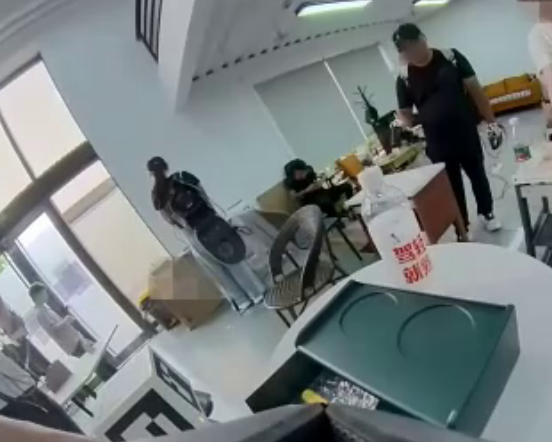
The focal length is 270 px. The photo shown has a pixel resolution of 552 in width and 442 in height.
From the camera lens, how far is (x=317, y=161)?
15.191 ft

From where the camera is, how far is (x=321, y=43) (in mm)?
4634

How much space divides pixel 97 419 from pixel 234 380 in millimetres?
2083

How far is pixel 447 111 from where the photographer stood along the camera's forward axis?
1.440 m

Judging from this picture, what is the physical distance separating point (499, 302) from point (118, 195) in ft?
14.495

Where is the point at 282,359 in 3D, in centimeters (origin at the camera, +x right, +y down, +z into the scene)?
(0.5, 24.5, 44.1)

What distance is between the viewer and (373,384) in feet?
0.719

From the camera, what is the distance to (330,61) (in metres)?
4.719

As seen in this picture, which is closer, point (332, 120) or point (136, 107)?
point (136, 107)

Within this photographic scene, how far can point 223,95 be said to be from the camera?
411.0 cm

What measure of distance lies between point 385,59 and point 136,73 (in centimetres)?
458.4

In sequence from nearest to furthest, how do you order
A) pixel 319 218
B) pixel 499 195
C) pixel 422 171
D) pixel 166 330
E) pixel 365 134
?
1. pixel 319 218
2. pixel 422 171
3. pixel 499 195
4. pixel 166 330
5. pixel 365 134

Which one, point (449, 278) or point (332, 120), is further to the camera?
point (332, 120)

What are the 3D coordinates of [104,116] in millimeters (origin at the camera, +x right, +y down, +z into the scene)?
(-2387, -1483, 3528)

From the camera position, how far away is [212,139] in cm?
404.2

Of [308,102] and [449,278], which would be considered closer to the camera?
[449,278]

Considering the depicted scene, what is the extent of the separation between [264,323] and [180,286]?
1.251 meters

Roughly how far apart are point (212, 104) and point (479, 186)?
3.716 metres

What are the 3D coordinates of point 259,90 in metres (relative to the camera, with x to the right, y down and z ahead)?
(-0.314, -2.109, 4.313)

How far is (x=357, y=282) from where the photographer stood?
1.280ft

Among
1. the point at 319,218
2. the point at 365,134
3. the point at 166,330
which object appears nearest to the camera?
the point at 319,218

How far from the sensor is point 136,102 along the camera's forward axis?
3668mm

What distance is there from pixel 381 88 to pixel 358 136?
1226mm
